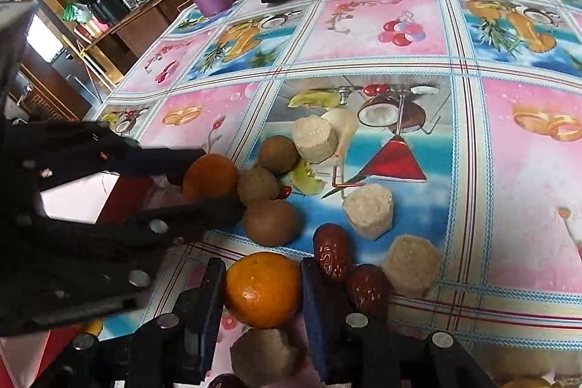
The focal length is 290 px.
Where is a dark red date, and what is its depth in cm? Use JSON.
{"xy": [331, 243], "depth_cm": 11.6}
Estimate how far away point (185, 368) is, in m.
0.062
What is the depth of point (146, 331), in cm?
6.9
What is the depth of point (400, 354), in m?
0.064
